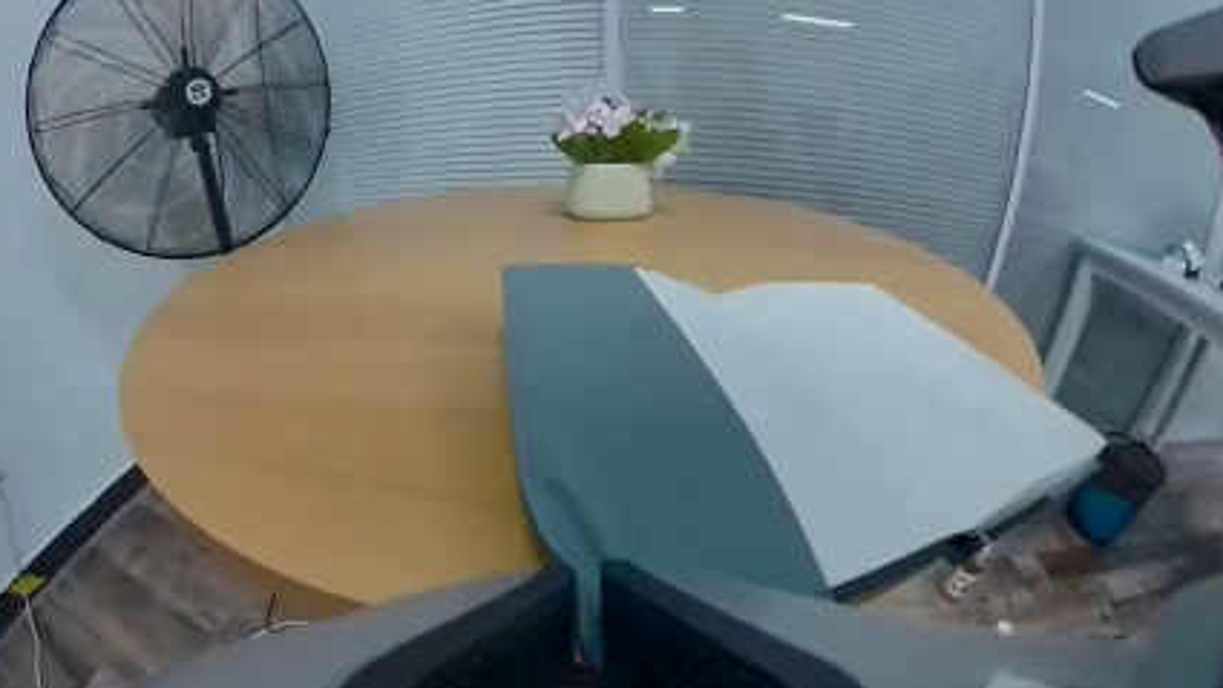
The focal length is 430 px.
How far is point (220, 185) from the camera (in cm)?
87.3
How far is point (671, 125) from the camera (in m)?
0.529
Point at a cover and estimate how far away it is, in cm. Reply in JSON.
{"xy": [631, 415], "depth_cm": 16.0}
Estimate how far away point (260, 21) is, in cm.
75.7
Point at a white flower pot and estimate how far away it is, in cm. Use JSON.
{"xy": [611, 174], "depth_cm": 55.6}
